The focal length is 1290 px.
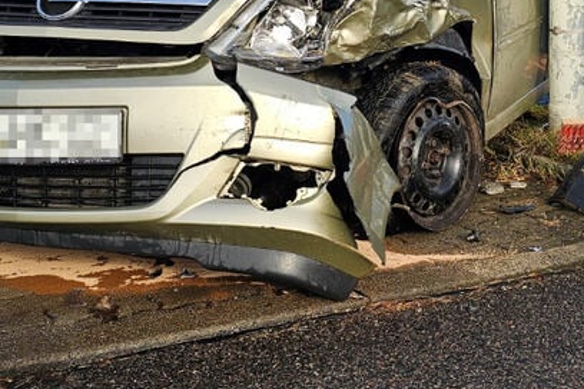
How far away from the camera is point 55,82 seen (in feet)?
11.7

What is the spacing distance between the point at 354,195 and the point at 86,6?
0.94 m

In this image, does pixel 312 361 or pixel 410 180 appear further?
pixel 410 180

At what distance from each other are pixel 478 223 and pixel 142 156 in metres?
1.80

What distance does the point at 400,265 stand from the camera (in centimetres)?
433

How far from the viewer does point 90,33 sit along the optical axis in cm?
364

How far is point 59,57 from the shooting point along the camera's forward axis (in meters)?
3.72

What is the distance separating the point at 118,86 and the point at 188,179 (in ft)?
1.03

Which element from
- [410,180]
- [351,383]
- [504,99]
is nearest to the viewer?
[351,383]

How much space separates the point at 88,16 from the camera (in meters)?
3.68

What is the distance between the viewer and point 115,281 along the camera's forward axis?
426cm

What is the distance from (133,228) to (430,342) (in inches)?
34.9

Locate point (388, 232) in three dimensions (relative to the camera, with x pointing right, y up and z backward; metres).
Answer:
(0.35, -0.14, -4.65)

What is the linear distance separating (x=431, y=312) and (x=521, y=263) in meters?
0.58

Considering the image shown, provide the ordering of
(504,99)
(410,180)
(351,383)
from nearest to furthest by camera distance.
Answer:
(351,383)
(410,180)
(504,99)

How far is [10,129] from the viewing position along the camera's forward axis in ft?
11.8

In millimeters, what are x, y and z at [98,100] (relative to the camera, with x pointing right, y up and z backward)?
(-521, 253, -3491)

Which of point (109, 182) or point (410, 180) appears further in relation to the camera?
point (410, 180)

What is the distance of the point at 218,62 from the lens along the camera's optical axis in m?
3.53

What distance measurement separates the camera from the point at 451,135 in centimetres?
456

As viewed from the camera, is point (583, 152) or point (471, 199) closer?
point (471, 199)

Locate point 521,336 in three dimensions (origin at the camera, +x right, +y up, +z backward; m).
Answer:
(0.66, -0.41, -3.69)

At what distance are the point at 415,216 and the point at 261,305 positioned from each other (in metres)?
0.80
